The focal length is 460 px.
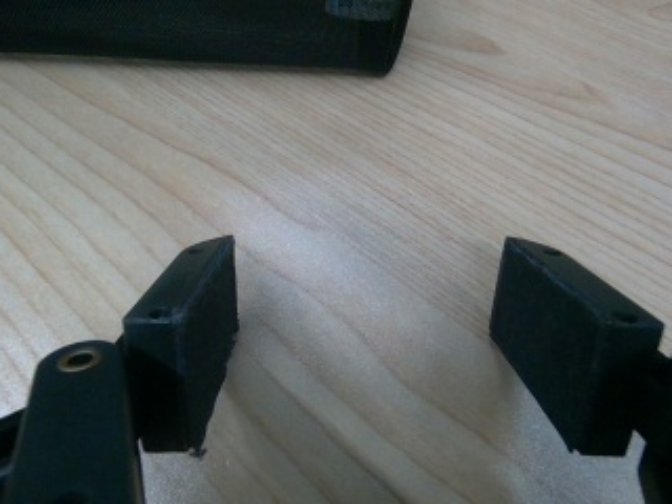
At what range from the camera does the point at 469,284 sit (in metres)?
0.113

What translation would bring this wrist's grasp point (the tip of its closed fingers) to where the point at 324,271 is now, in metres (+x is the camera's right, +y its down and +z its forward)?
(-0.008, -0.001, 0.001)

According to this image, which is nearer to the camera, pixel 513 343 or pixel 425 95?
pixel 513 343

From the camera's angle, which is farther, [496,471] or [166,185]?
[166,185]

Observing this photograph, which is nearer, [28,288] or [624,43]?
[28,288]

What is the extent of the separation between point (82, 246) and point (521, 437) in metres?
0.113

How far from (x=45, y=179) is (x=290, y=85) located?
79mm

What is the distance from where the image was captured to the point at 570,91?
14.7 centimetres

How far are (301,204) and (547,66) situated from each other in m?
0.098

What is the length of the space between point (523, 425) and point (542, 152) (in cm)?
7.8

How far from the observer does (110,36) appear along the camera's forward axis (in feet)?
0.467

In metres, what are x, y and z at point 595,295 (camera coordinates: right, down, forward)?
(0.038, 0.006, 0.068)

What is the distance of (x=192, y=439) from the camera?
0.067 meters

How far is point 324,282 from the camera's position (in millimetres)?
112

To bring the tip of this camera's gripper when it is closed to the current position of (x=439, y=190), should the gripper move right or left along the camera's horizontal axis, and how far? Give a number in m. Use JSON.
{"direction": "right", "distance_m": 0.024}

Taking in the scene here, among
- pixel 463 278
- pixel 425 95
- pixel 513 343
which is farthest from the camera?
pixel 425 95

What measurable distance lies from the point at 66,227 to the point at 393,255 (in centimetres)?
8.7

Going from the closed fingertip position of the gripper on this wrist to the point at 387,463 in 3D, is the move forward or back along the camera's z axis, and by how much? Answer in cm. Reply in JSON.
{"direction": "back", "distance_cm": 2.0}

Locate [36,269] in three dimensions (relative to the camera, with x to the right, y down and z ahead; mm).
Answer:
(-76, 5, 112)

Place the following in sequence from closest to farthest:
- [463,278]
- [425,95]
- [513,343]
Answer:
[513,343]
[463,278]
[425,95]

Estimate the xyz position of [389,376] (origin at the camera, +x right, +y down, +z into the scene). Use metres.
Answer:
(0.012, 0.028, 0.101)

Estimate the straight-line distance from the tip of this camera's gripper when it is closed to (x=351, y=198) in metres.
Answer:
0.025

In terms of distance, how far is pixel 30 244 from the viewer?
0.116m

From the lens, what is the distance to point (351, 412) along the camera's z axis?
0.097 metres

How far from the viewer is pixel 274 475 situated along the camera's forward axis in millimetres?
91

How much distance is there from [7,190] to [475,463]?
0.454 feet

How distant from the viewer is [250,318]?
10.7cm
